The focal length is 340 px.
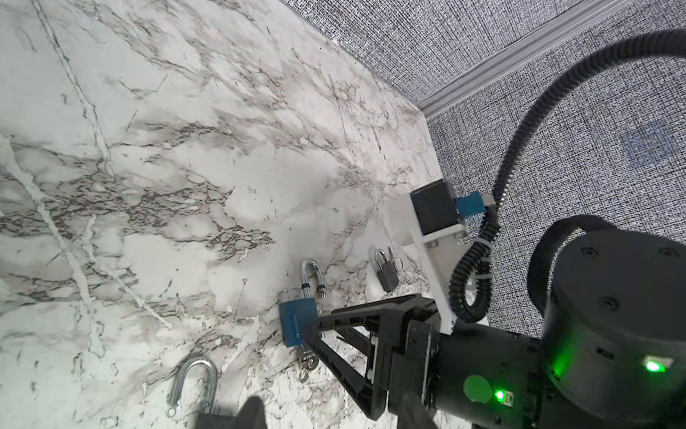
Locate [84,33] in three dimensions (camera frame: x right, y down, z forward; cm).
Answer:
(-18.0, -11.7, 23.0)

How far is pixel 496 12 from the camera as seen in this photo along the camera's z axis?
66.6cm

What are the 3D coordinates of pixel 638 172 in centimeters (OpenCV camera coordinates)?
(54.6, -7.2, 64.3)

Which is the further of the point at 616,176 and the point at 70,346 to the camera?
the point at 616,176

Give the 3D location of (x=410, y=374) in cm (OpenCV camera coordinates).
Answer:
(3.9, 8.6, 19.3)

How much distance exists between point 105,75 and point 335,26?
432mm

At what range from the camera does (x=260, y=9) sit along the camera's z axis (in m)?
0.41

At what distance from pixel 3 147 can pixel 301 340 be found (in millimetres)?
222

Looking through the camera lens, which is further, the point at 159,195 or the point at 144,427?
the point at 159,195

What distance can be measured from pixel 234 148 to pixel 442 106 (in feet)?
2.23

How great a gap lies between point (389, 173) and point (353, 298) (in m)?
0.25

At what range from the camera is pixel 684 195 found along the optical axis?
1.984ft

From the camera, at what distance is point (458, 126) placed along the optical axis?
845mm

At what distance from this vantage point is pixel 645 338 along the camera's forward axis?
0.12 metres

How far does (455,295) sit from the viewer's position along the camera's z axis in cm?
21.3

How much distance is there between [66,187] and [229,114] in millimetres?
154

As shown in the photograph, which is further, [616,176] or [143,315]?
[616,176]

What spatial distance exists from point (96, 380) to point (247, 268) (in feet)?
0.40

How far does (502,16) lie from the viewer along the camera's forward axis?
677 mm

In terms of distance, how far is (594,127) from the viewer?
688mm

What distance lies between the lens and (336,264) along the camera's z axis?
0.37 meters

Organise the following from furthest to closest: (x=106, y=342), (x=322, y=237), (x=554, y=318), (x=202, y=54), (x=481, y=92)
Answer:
(x=481, y=92)
(x=322, y=237)
(x=202, y=54)
(x=106, y=342)
(x=554, y=318)

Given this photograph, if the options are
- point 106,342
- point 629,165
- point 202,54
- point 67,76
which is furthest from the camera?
point 629,165
